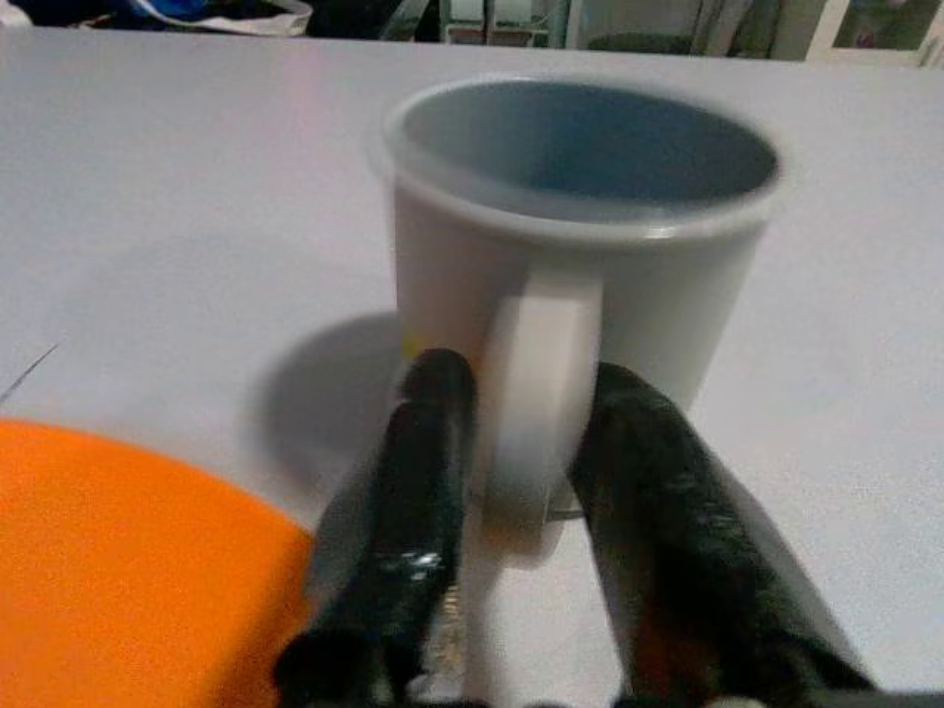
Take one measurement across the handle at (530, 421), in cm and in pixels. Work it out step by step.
Actual span ≈ 4.3 cm
Endpoints: (512, 552), (553, 269)
Span in the image = sqrt((553 - 512)^2 + (552 - 269)^2) = 286 px
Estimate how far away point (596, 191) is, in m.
0.154
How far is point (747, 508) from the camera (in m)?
0.065
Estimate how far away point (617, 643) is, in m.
0.073
